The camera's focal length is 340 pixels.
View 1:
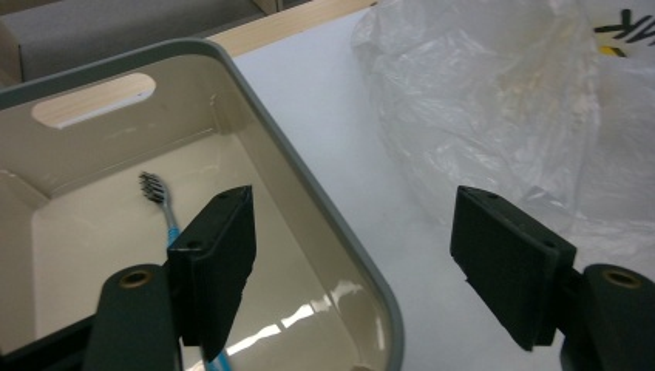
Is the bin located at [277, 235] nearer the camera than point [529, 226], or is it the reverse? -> Point [529, 226]
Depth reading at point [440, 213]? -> About 260 mm
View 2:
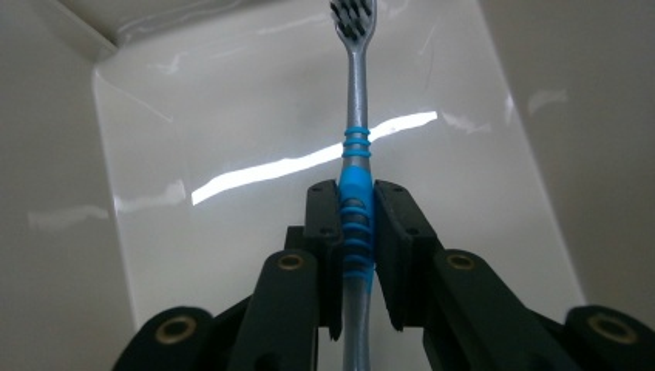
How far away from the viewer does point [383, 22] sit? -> About 146 mm
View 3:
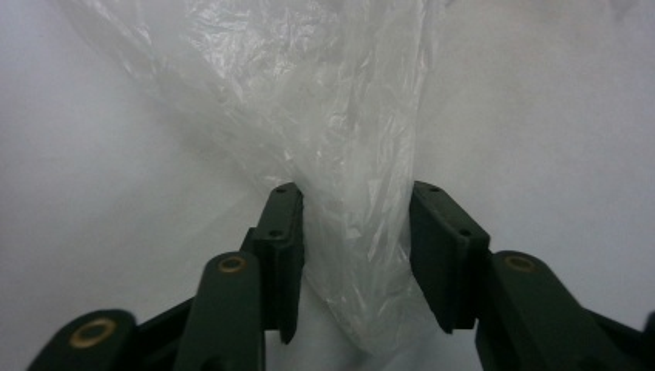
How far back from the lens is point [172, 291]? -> About 108 mm
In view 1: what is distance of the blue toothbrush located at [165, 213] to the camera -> About 254 mm
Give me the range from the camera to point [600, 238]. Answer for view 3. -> About 115 mm
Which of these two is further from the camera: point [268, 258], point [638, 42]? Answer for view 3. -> Point [638, 42]
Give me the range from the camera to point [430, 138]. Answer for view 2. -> About 140 mm
